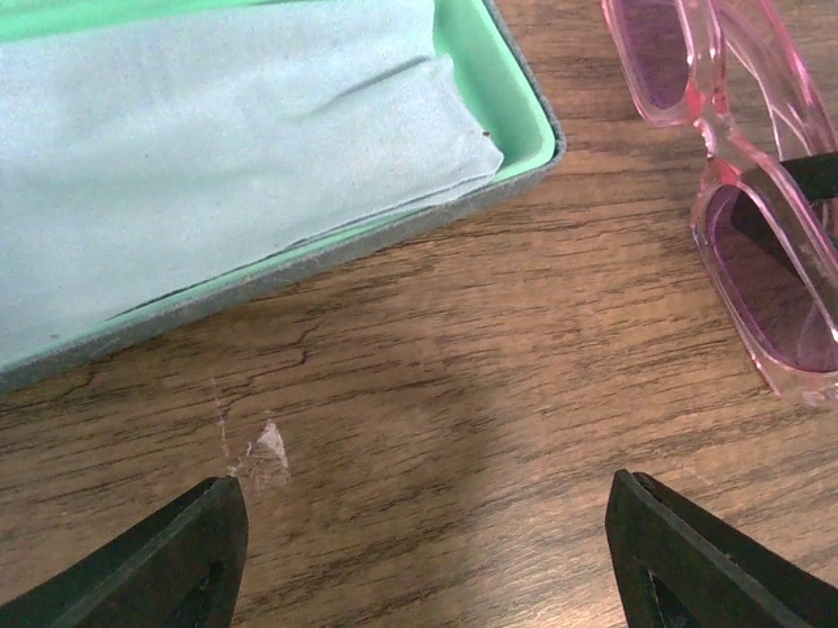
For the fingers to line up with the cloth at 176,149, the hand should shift 58 mm to the left.
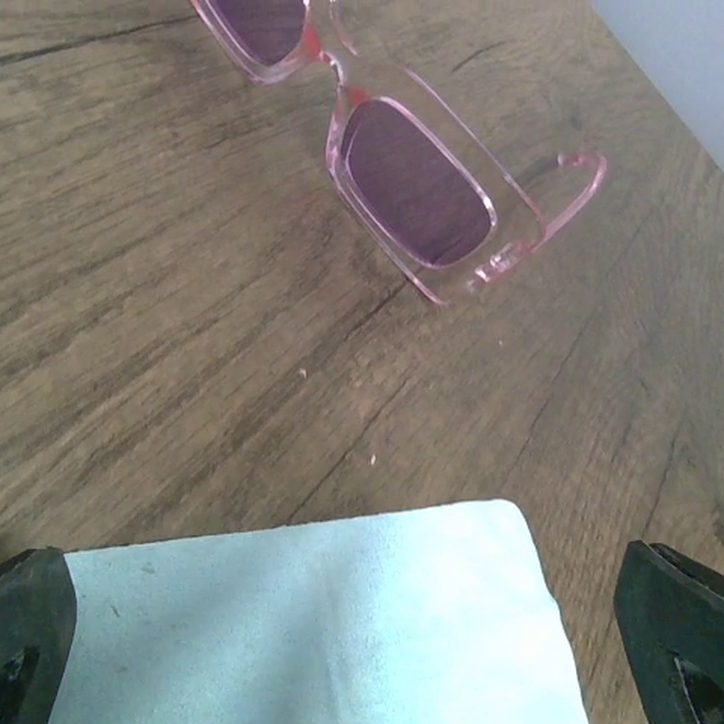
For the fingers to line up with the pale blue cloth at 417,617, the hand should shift 17 mm to the right.
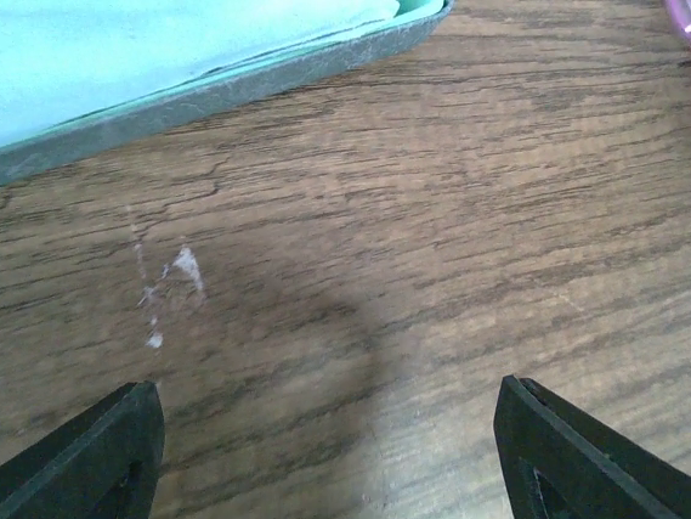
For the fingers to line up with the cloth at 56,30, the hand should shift 63 mm to the left.
